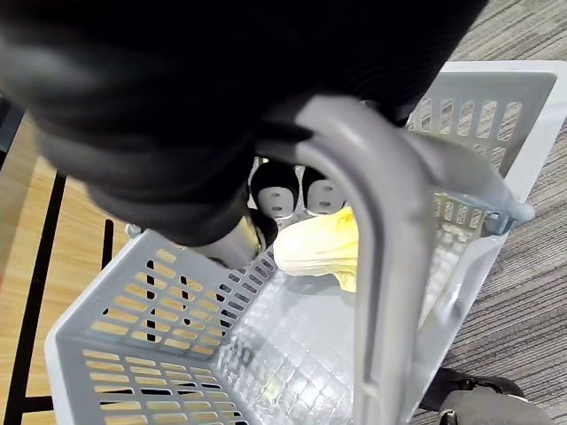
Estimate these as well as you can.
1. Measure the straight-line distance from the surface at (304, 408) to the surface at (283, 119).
approximately 34.3 centimetres
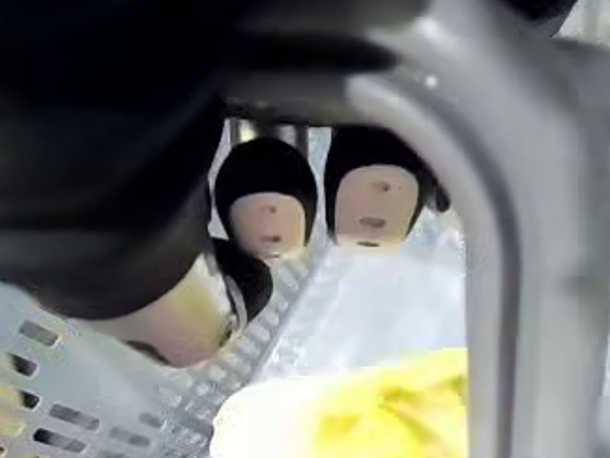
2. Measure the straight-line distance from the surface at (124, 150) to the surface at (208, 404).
approximately 34.0 centimetres
